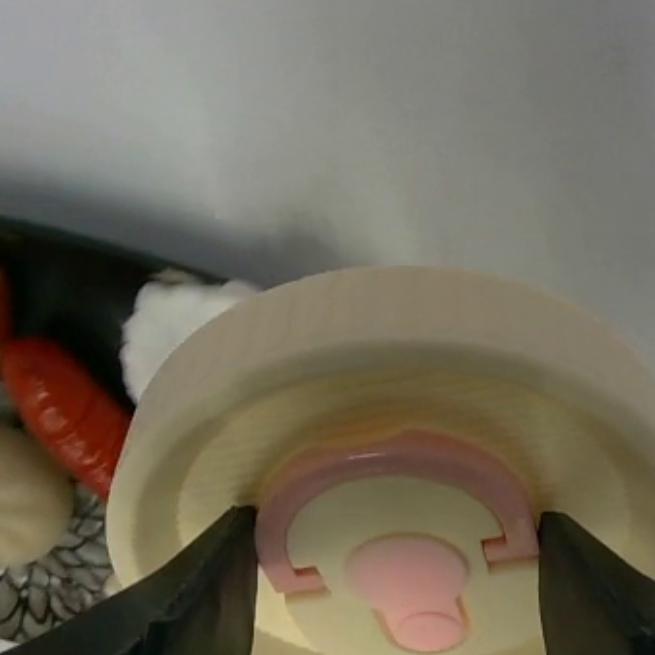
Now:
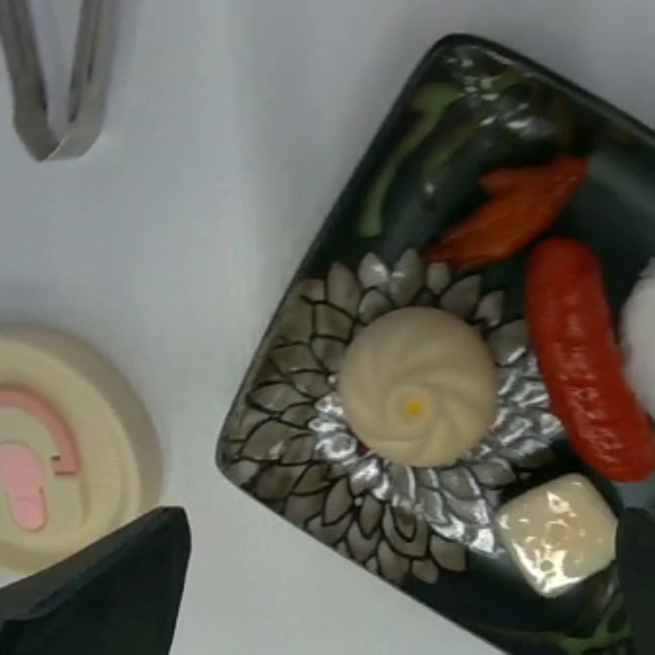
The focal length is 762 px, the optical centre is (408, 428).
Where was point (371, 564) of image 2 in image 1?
hidden
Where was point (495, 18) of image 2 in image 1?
out of view
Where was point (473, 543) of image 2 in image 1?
hidden
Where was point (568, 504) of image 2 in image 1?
hidden
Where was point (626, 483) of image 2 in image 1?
hidden
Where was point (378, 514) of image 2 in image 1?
[45, 599]
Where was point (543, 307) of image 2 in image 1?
[23, 409]
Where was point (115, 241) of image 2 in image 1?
out of view
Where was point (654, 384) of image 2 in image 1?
hidden
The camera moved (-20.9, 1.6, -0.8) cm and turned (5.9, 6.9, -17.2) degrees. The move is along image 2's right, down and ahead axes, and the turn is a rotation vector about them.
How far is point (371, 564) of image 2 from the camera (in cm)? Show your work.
Same point in image 1: hidden, so can't triangulate
Depth ≈ 31.2 cm
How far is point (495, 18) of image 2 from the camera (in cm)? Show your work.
Same point in image 1: out of view, so can't triangulate
Depth ≈ 26.0 cm
